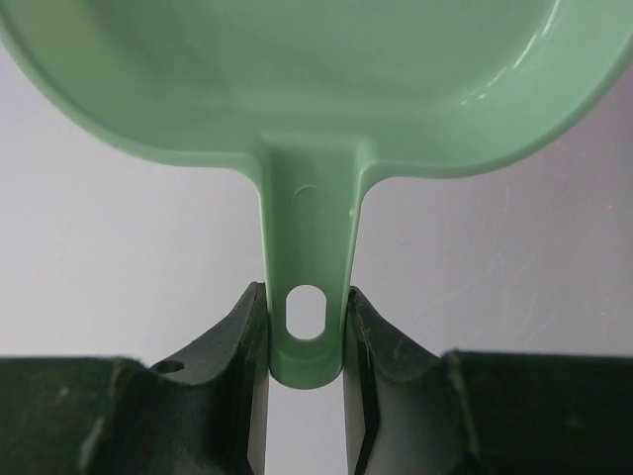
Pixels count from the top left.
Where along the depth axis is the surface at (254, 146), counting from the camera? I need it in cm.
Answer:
9.4 centimetres.
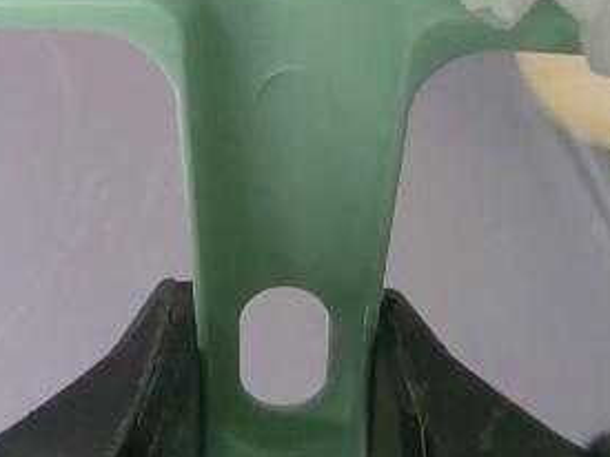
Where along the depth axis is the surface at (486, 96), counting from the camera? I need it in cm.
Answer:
62.7 centimetres.
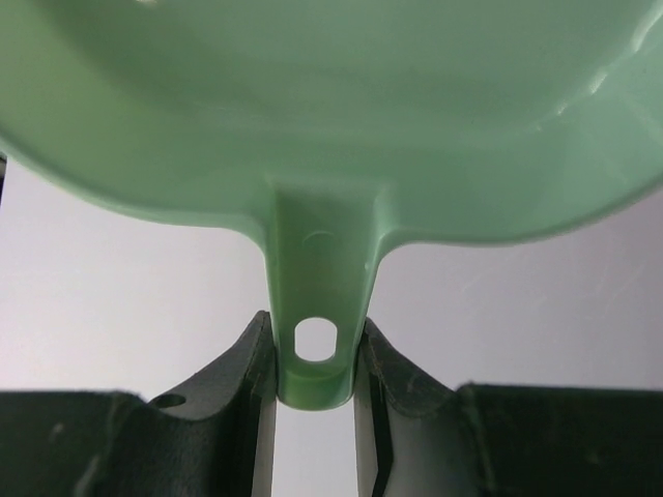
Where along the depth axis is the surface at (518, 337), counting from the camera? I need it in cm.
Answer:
37.5 centimetres.
